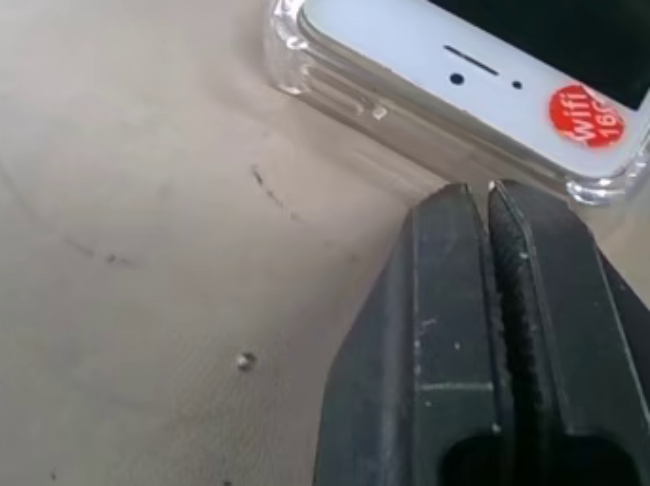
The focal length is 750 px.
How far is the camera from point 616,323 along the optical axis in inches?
2.54

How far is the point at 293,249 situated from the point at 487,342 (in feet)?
0.144

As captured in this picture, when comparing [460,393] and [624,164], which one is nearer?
[460,393]

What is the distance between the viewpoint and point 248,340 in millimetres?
96

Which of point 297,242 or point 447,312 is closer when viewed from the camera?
point 447,312

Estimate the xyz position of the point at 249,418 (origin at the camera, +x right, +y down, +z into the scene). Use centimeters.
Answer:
(-0.9, 2.1, 9.2)

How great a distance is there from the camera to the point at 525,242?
0.258 ft

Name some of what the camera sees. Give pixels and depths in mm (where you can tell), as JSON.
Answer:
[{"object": "red round sticker", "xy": [582, 116], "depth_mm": 101}, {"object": "clear plastic phone case", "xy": [303, 56]}]

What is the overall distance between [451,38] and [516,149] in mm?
20

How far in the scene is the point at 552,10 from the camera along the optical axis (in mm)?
110

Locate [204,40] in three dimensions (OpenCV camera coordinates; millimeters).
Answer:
(-19, -32, 118)

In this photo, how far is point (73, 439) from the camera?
0.295 ft

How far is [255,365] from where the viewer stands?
0.312 ft

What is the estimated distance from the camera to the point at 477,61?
0.342ft

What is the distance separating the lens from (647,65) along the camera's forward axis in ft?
0.348

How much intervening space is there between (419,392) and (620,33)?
75mm

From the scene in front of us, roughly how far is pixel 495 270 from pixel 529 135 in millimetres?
27
